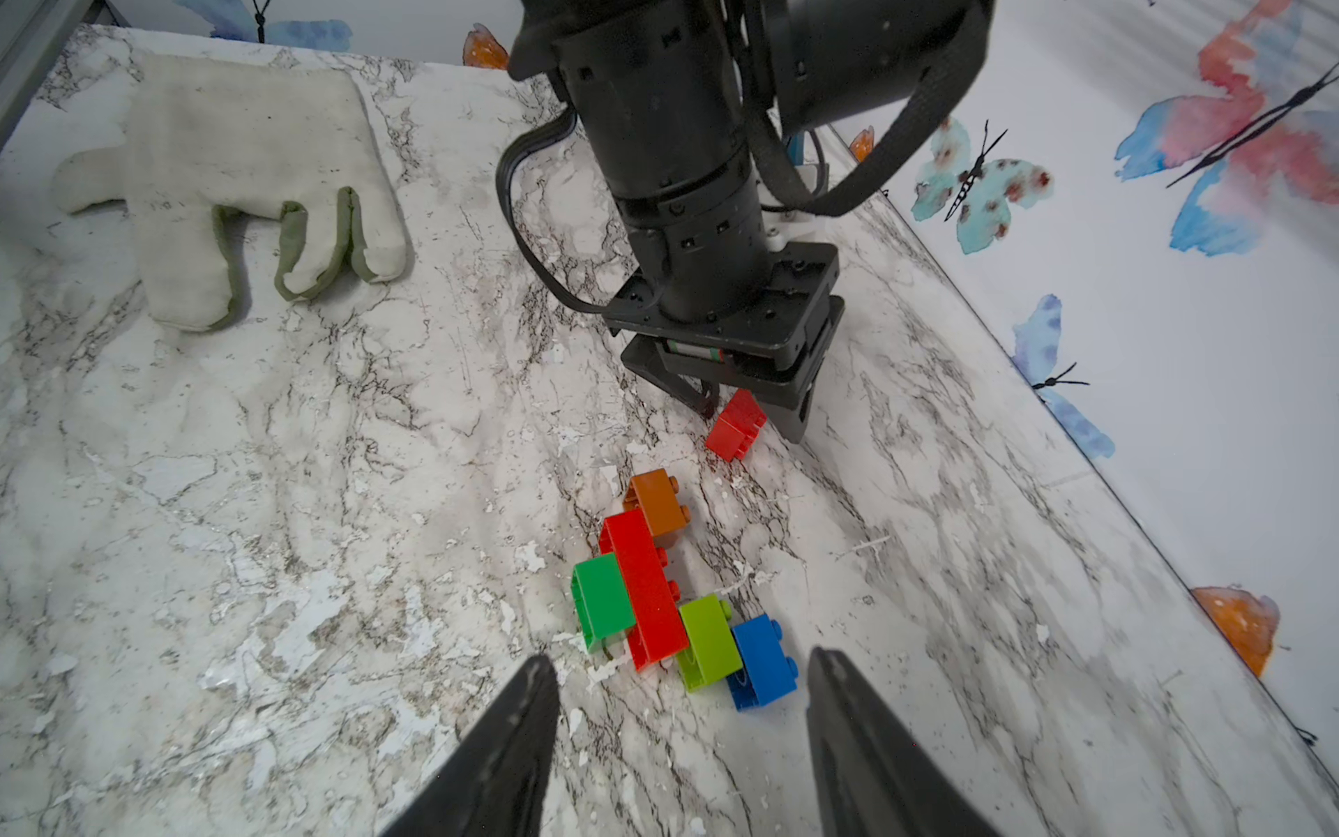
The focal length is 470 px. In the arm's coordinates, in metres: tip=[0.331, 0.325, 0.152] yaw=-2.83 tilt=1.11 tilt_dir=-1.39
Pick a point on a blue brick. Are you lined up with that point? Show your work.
Blue brick: at (764, 681)
Going straight down, the gripper lands at: (592, 737)
Gap right in the picture ≈ 0.068 m
Gap up in the picture ≈ 0.020 m
Picture right, in the arm's axes = (cos(yaw), sin(yaw)) = (cos(-2.83), sin(-2.83)) = (-0.952, -0.307)
Picture up, in the arm's axes = (-sin(yaw), cos(yaw)) = (0.307, -0.952)
Move = gap right × picture right + gap up × picture up = 0.068 × (-0.952, -0.307) + 0.020 × (0.307, -0.952) = (-0.059, -0.040) m
Goal = tip + move = (0.331, 0.325) + (-0.059, -0.040) = (0.272, 0.285) m
Distance to move = √((-0.059)² + (-0.040)²) = 0.071 m
Lined up (within 0.02 m)? 0.071 ≥ 0.02, so no
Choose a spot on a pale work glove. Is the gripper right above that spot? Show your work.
Pale work glove: at (244, 137)
Going straight down, the gripper lands at: (592, 737)
Gap right in the picture ≈ -0.282 m
Gap up in the picture ≈ 0.322 m
Picture right, in the arm's axes = (cos(yaw), sin(yaw)) = (cos(-2.83), sin(-2.83)) = (-0.952, -0.307)
Picture up, in the arm's axes = (-sin(yaw), cos(yaw)) = (0.307, -0.952)
Move = gap right × picture right + gap up × picture up = -0.282 × (-0.952, -0.307) + 0.322 × (0.307, -0.952) = (0.367, -0.220) m
Goal = tip + move = (0.331, 0.325) + (0.367, -0.220) = (0.698, 0.105) m
Distance to move = √(0.367² + (-0.220)²) = 0.428 m
Lined up (within 0.02 m)? 0.428 ≥ 0.02, so no
